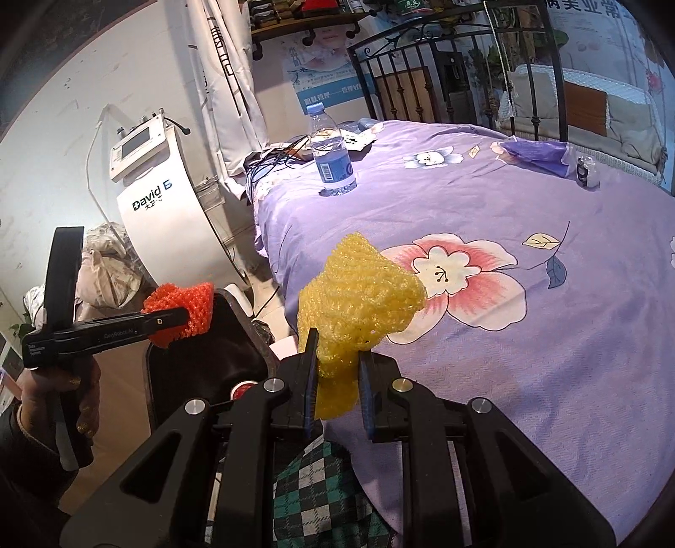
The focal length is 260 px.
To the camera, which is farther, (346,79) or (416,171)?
(346,79)

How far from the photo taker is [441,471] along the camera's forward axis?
0.042 meters

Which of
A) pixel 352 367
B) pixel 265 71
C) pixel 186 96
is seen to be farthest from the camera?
pixel 265 71

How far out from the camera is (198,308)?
0.241m

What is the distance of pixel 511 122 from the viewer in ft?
2.339

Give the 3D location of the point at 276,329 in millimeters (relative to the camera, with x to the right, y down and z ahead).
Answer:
(-288, 263, 1166)

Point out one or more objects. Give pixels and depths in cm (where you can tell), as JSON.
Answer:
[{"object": "yellow foam net", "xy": [359, 295]}, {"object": "purple floral bedspread", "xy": [527, 358], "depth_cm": 14.0}, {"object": "purple bag", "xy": [536, 153], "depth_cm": 32.4}]

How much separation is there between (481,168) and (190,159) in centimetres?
137.5

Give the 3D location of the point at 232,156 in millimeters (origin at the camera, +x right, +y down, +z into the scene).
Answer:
(-486, -532, 1033)

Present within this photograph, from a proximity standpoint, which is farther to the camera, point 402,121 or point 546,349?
point 402,121

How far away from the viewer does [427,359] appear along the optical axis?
175mm

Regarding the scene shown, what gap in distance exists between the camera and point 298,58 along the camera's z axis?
1.125 metres

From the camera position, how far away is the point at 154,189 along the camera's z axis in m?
0.811

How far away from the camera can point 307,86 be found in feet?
4.072

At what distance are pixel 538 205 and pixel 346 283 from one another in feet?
1.109

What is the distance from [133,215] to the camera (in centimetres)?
79.3

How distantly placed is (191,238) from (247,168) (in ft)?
1.225

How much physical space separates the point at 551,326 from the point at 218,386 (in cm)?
59.6
